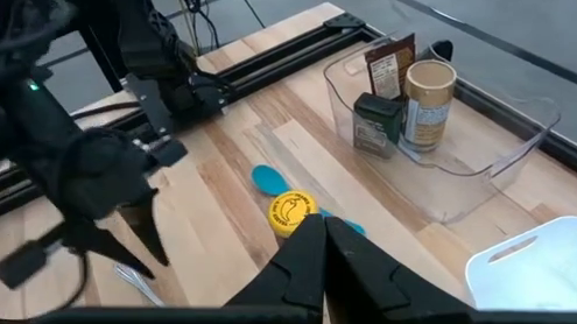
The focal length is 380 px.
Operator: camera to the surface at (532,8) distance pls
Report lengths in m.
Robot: roughly 2.43 metres
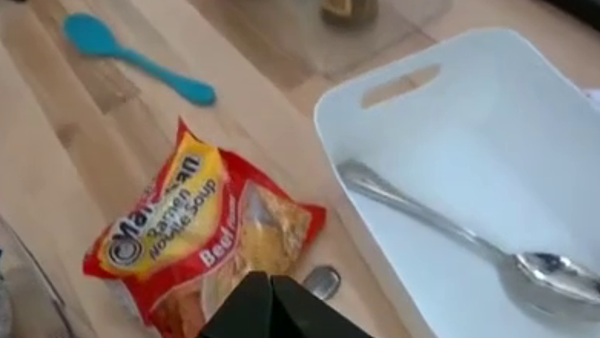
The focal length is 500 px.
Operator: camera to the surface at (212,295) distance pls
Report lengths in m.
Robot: roughly 0.29 metres
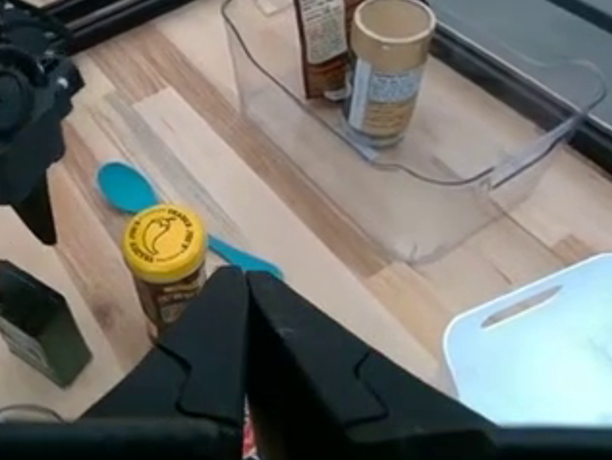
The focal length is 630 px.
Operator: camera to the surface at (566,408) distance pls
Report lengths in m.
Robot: roughly 0.43 metres
